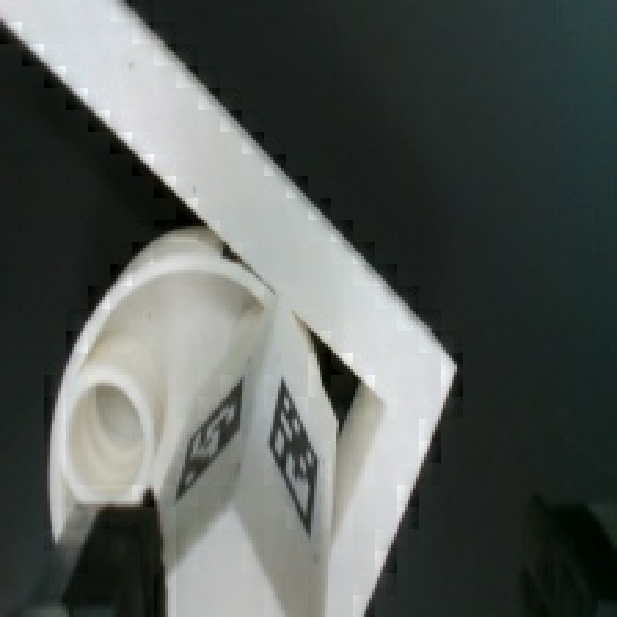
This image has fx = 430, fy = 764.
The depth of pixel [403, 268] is 18.7 cm.
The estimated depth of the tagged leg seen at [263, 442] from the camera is 11.0 cm.
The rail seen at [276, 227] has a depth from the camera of 14.7 cm.
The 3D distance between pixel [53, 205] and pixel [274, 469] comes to 11.5 cm.
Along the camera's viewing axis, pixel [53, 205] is 16.8 cm out.
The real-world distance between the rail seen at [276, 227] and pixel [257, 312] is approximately 2.0 cm.
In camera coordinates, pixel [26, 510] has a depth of 18.4 cm.
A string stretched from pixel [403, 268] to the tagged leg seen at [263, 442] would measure 9.7 cm.
